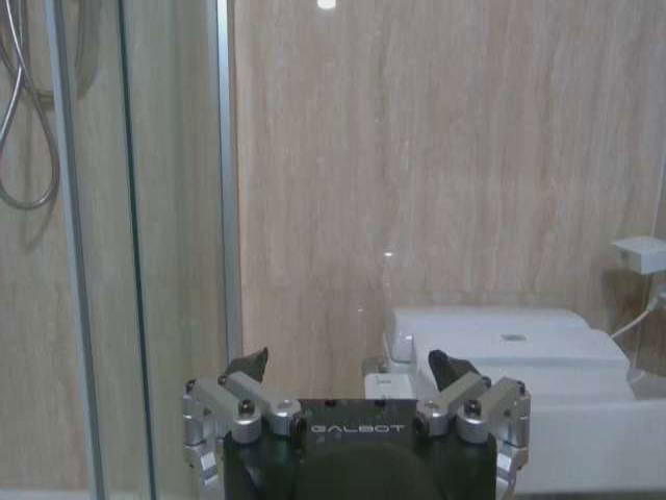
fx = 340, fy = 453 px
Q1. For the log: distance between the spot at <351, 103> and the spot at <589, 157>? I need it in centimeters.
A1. 60.2 cm.

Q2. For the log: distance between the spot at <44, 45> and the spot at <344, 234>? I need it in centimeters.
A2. 77.8 cm.

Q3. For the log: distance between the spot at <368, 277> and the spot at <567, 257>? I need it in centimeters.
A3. 51.8 cm.

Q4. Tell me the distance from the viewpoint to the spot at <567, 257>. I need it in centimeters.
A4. 87.4 cm.

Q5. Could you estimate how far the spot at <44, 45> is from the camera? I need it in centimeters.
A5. 77.5 cm.

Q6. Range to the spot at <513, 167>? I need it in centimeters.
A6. 83.8 cm.

